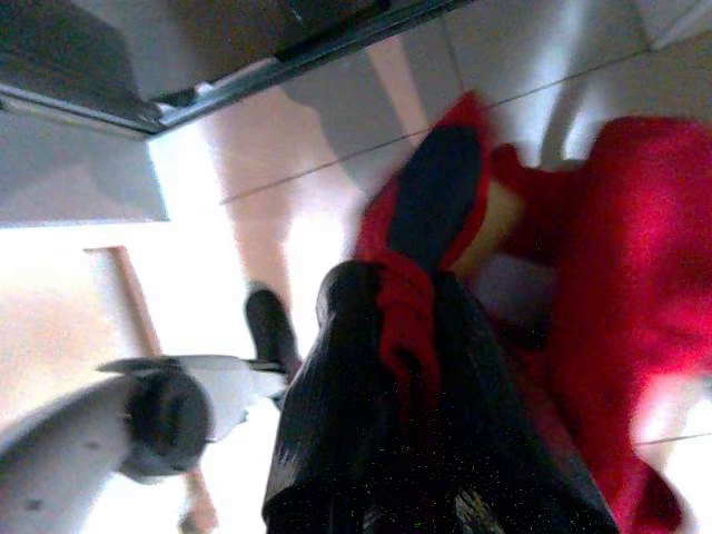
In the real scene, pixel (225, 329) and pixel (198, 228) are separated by 16.5 cm, point to point.
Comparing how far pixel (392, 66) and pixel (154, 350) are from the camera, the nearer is pixel (392, 66).
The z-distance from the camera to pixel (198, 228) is 70.4 cm.
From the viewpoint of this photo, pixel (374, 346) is 6.5 cm away.
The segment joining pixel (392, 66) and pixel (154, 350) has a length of 58.5 cm.
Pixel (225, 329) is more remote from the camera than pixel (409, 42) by 12.7 cm.
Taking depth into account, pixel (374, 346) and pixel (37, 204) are 56.4 cm apart.
